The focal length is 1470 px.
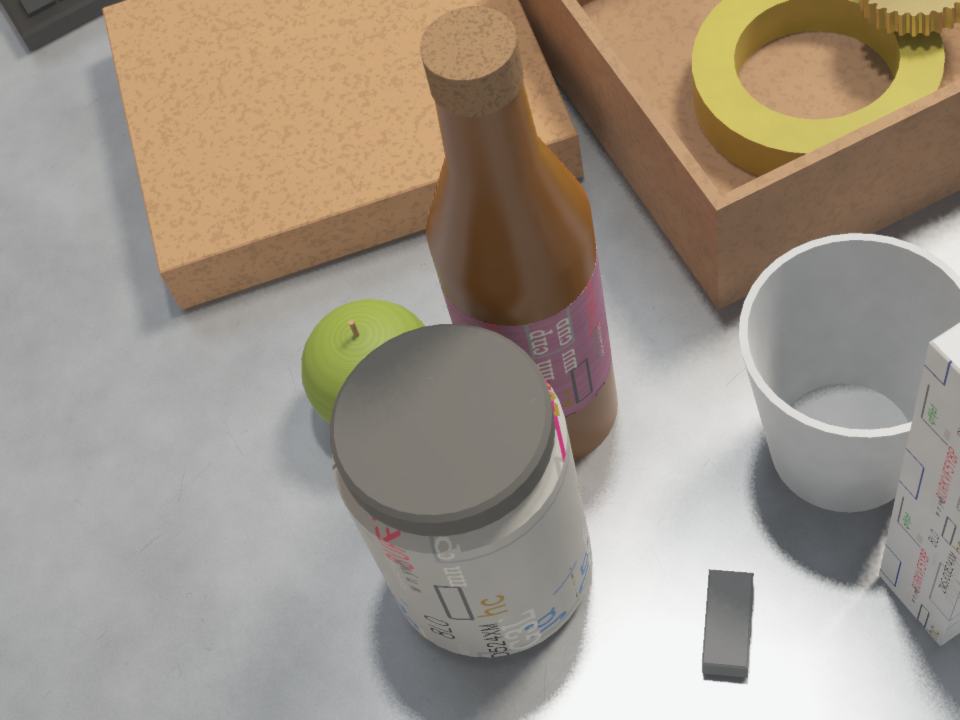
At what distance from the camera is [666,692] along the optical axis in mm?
572

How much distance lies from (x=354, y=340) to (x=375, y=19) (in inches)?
8.01

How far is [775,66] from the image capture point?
71.9 centimetres

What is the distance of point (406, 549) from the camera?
49.8 centimetres

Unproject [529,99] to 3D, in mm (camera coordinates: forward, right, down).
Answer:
(693, 23, -123)

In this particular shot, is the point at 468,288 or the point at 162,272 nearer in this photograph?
the point at 468,288

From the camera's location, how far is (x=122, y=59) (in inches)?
29.37

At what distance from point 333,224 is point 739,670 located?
273 mm

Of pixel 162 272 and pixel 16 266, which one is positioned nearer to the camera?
pixel 162 272

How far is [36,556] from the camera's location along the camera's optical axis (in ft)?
2.115

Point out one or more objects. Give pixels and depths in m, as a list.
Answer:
- cup (844, 361): 0.613 m

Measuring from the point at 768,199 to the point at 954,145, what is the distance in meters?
0.097

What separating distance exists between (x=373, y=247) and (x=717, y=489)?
20.6 cm

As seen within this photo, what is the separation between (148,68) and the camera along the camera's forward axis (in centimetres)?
74.0

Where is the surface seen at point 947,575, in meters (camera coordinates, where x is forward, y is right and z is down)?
(0.518, 0.165, 0.076)

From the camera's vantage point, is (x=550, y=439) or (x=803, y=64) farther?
(x=803, y=64)

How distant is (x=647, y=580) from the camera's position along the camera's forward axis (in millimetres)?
597

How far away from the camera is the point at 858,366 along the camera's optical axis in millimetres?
614
